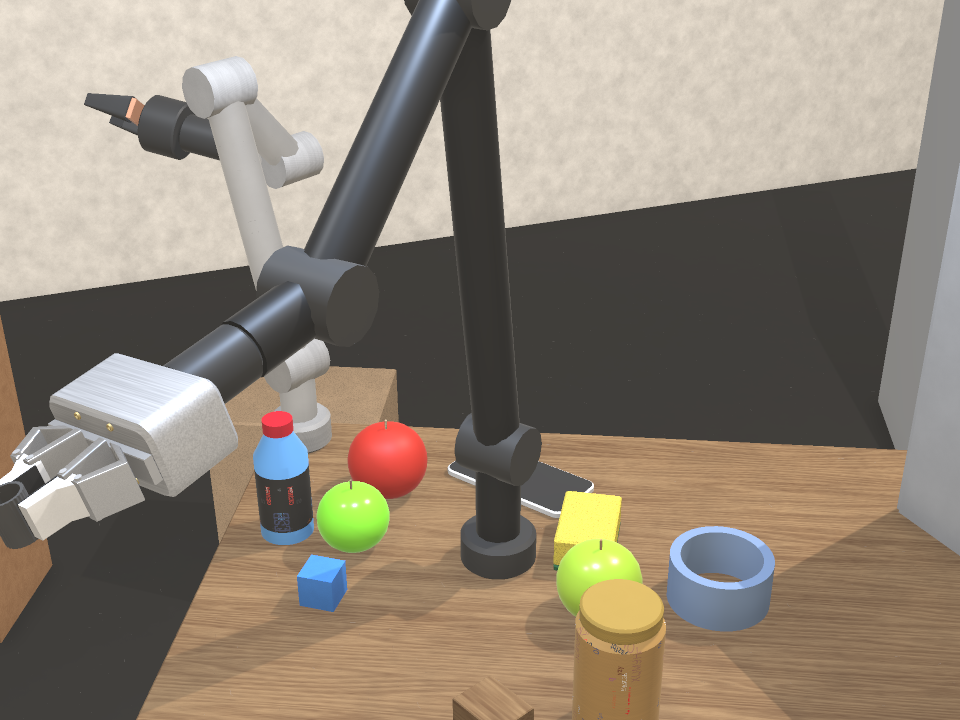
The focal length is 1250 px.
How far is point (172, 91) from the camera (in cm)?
387.1
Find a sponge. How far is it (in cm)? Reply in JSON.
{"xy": [586, 521], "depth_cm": 122.4}
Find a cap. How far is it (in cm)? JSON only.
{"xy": [13, 516], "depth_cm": 69.0}
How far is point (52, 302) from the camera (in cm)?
396.9
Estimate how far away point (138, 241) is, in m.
4.046
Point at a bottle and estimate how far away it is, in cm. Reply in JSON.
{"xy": [283, 482], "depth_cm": 121.9}
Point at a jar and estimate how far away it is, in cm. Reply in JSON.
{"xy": [618, 652], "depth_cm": 95.0}
